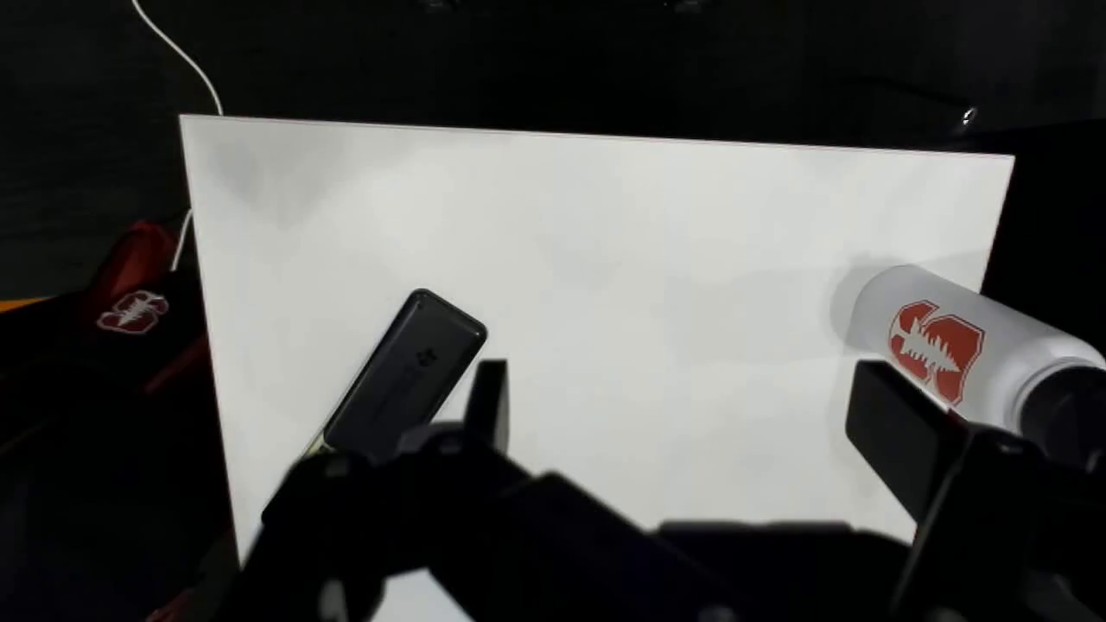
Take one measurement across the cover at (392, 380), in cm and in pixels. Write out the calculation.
Actual size ≈ 8.4 cm
Edges: (366, 363), (437, 410)
Size in pixels = sqrt((437 - 366)^2 + (410 - 363)^2) = 85 px
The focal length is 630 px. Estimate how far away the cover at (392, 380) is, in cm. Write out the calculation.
Depth = focal length * actual size / size in pixels = 630 * 8.4 / 85 = 62.3 cm
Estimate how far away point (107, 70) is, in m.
1.241
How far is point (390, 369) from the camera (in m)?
0.623
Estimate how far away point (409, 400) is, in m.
0.634
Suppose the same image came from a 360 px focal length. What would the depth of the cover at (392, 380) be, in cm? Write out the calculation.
Depth = focal length * actual size / size in pixels = 360 * 8.4 / 85 = 35.6 cm
